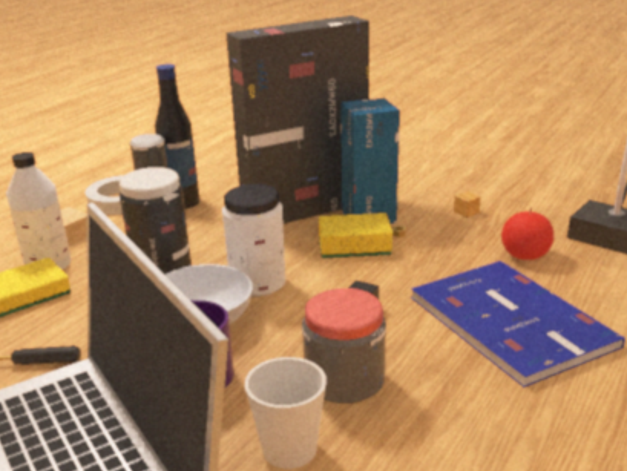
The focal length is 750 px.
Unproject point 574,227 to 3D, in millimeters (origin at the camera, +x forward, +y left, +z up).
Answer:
(1104, -380, 10)

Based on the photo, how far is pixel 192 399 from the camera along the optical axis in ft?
2.007

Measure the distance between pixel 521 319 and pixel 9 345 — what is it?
0.625 m

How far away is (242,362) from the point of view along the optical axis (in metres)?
0.864

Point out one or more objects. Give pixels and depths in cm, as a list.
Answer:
- sponge (19, 289): 98.0 cm
- laptop (75, 459): 71.1 cm
- cup (287, 424): 67.3 cm
- box (296, 106): 112.3 cm

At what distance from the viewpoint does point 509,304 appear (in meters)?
0.933

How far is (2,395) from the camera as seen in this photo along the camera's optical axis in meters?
0.804

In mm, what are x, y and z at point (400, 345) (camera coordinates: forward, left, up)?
(886, -104, -131)

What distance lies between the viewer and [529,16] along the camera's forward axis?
2574 millimetres

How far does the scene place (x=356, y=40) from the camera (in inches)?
44.33

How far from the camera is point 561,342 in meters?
0.857

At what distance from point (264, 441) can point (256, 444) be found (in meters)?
0.044

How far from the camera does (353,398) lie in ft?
2.570
